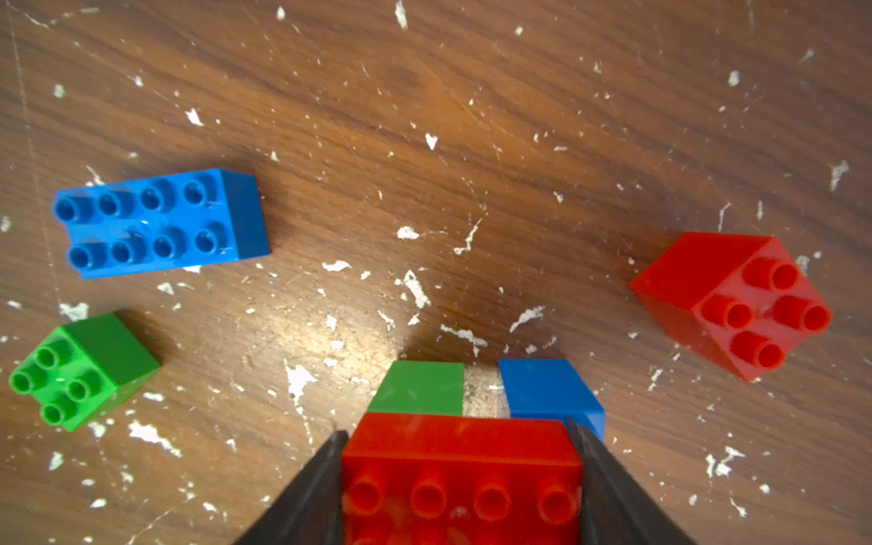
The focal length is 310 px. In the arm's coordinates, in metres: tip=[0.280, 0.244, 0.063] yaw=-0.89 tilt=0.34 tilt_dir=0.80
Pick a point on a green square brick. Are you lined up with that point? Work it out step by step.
Green square brick: at (422, 387)
Going straight down, the gripper lands at: (452, 449)
Offset right in the picture ≈ -0.012 m
Offset up in the picture ≈ 0.009 m
Picture right, in the arm's axes = (cos(yaw), sin(yaw)) = (cos(-0.89), sin(-0.89)) = (0.629, -0.777)
Picture up, in the arm's axes = (-sin(yaw), cos(yaw)) = (0.777, 0.629)
Move = offset right × picture right + offset up × picture up = -0.012 × (0.629, -0.777) + 0.009 × (0.777, 0.629) = (-0.001, 0.015) m
Target = tip + move = (0.280, 0.244) + (-0.001, 0.015) = (0.279, 0.259) m
Distance to move = √((-0.001)² + 0.015²) = 0.015 m
Lined up (within 0.02 m)? 0.015 < 0.02, so yes
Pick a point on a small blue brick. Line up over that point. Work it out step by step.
Small blue brick: at (546, 390)
Going straight down, the gripper lands at: (452, 449)
Offset right in the picture ≈ 0.034 m
Offset up in the picture ≈ 0.009 m
Picture right, in the arm's axes = (cos(yaw), sin(yaw)) = (cos(-0.89), sin(-0.89)) = (0.629, -0.777)
Picture up, in the arm's axes = (-sin(yaw), cos(yaw)) = (0.777, 0.629)
Move = offset right × picture right + offset up × picture up = 0.034 × (0.629, -0.777) + 0.009 × (0.777, 0.629) = (0.028, -0.021) m
Target = tip + move = (0.280, 0.244) + (0.028, -0.021) = (0.308, 0.223) m
Distance to move = √(0.028² + (-0.021)²) = 0.035 m
Lined up before the move (within 0.02 m)? 0.035 ≥ 0.02, so no
